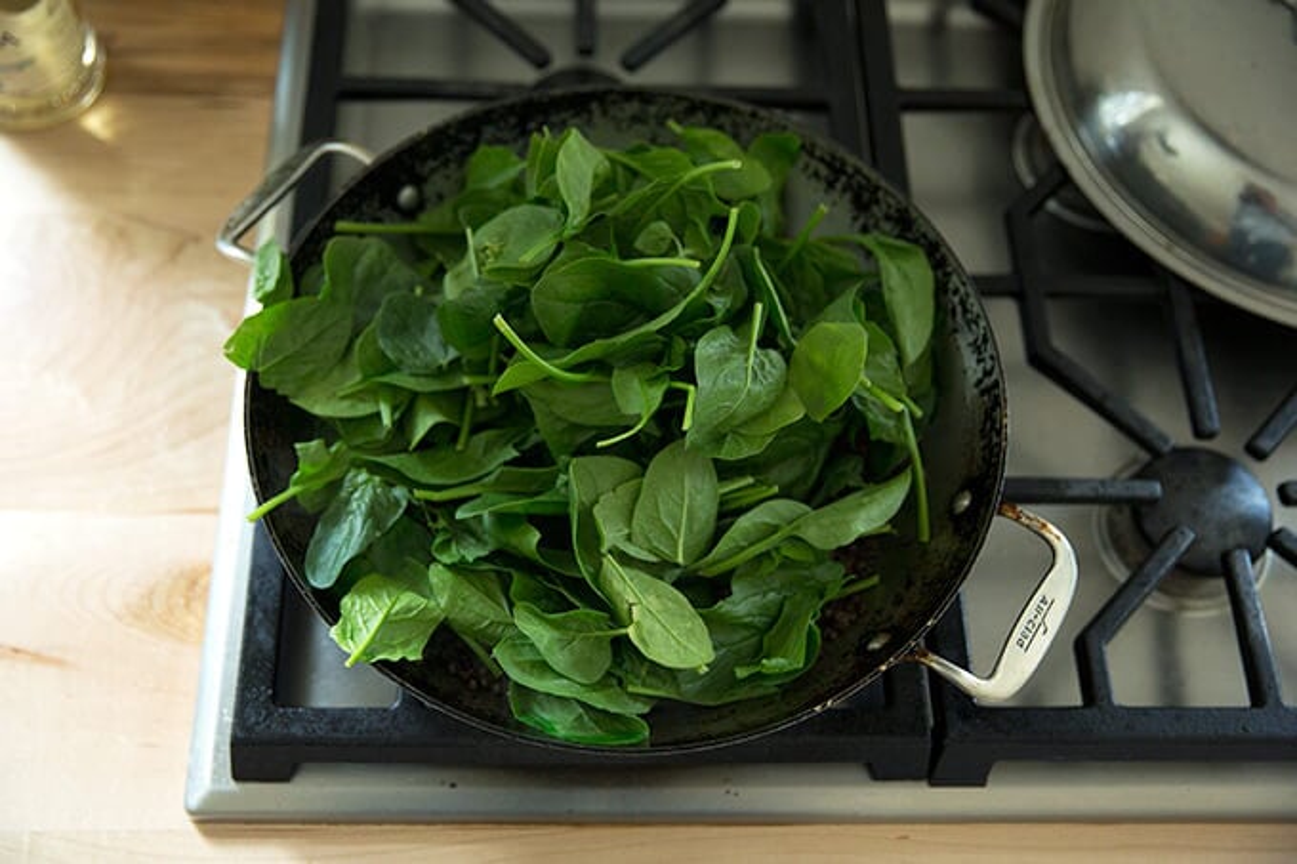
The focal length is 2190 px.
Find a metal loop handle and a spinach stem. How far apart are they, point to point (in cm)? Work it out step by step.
Metal loop handle: pixel (1025, 624), depth ~ 94.2 cm
Spinach stem: pixel (910, 451), depth ~ 98.2 cm
Difference across the image ~ 8.7 cm
Depth difference = 98.2 - 94.2 = 4.0 cm
Total distance = sqrt(difference across the image**2 + depth difference**2) = sqrt(8.7**2 + 4.0**2) = 9.6 cm
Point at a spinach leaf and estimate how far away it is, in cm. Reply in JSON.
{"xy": [807, 525], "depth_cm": 94.7}
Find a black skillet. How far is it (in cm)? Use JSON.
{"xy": [943, 447], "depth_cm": 101.6}
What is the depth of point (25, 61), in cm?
111.5
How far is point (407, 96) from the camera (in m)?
1.14
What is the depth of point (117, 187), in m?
1.14
